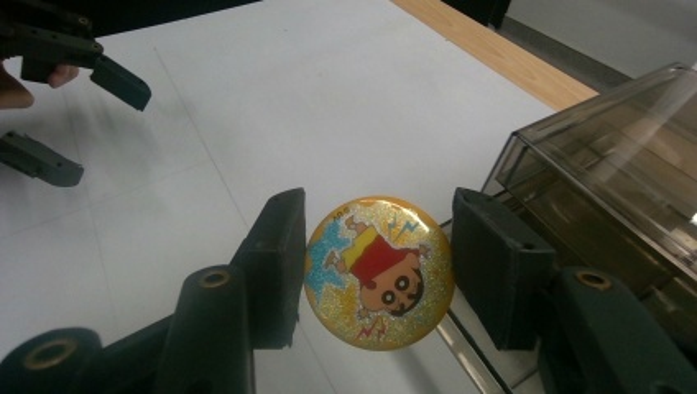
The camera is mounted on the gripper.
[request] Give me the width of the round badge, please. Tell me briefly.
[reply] Best guess: 35 mm.
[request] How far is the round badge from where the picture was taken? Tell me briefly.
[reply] 84 mm.
